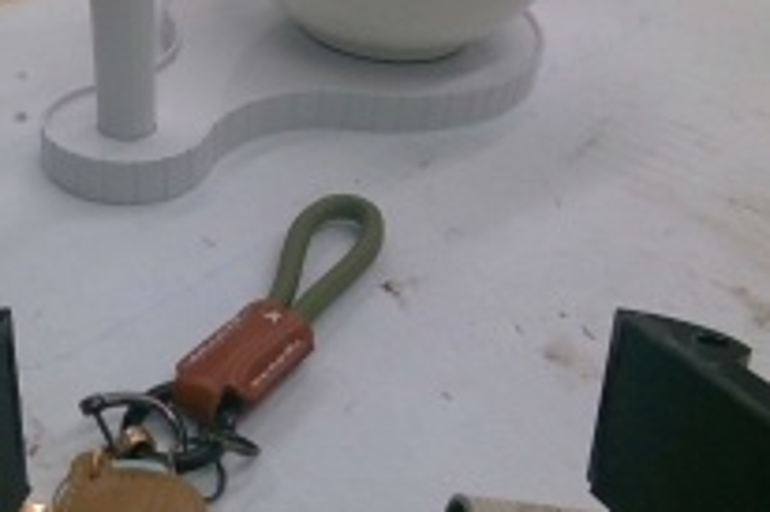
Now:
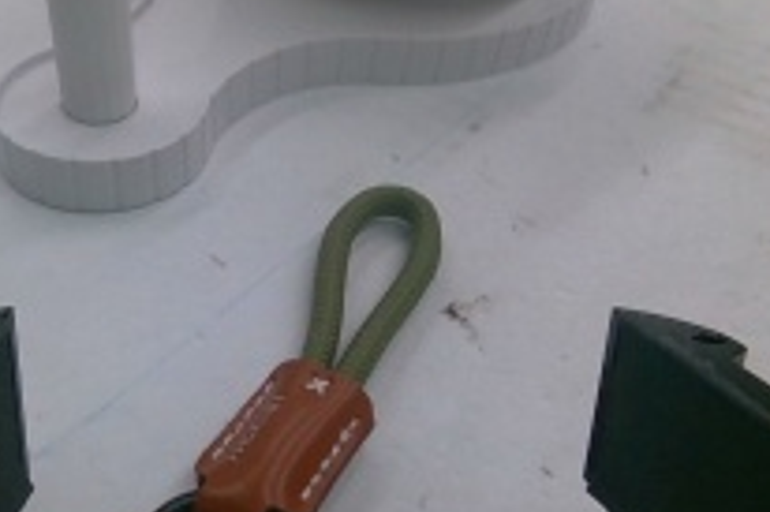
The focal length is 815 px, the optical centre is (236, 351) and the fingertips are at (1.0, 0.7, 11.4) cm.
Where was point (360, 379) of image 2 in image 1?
[307, 318]
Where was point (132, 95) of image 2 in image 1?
[152, 121]
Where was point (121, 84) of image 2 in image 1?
[144, 112]
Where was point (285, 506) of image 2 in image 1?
[238, 386]
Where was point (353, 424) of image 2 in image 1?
[297, 343]
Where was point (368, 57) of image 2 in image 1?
[342, 107]
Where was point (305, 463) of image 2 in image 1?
[258, 364]
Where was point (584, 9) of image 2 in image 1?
[524, 84]
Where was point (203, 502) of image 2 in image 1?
[180, 388]
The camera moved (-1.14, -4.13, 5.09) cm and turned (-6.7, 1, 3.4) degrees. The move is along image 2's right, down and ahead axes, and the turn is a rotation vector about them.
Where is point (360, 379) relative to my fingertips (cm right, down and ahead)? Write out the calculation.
Match in image 1: (307, 318)
Lens distortion: small
Corrected for the turn = (307, 318) rotated by (6.7, -1, -3.4) degrees = (288, 218)
Shift in y = 218 - 379 = -161 px
Pixels from centre = 218 - 351 = -133 px
Depth = (focal length * move down - pixels from centre * move ahead) / shift = (815 * (-4.13) - (-133) * 5.09) / (-161) = (-3365.95 - (-676.97)) / (-161) = -2688.98 / (-161) = 16.7 cm
Right of the camera = (x - centre x) * depth / focal length = (360 - 236) * 16.7 / 815 = 2.5 cm
Down from the camera = (y - centre y) * depth / focal length = (379 - 351) * 16.7 / 815 = 0.6 cm
From the fingertips = (right, down, depth) - fingertips = (2.5, 0.6, 16.7) - (1.0, 0.7, 11.4) = (1.5, -0.1, 5.3) cm
Between the fingers? no
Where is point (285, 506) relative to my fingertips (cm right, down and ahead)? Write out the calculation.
Match in image 1: (238, 386)
Lens distortion: small
Corrected for the turn = (238, 386) rotated by (6.7, -1, -3.4) degrees = (223, 291)
Shift in y = 291 - 506 = -215 px
Pixels from centre = 291 - 351 = -60 px
Depth = (focal length * move down - pixels from centre * move ahead) / shift = (815 * (-4.13) - (-60) * 5.09) / (-215) = (-3365.95 - (-305.4)) / (-215) = -3060.55 / (-215) = 14.2 cm
Right of the camera = (x - centre x) * depth / focal length = (285 - 236) * 14.2 / 815 = 0.9 cm
Down from the camera = (y - centre y) * depth / focal length = (506 - 351) * 14.2 / 815 = 2.7 cm
From the fingertips = (right, down, depth) - fingertips = (0.9, 2.7, 14.2) - (1.0, 0.7, 11.4) = (-0.1, 2.0, 2.8) cm
Between the fingers? no
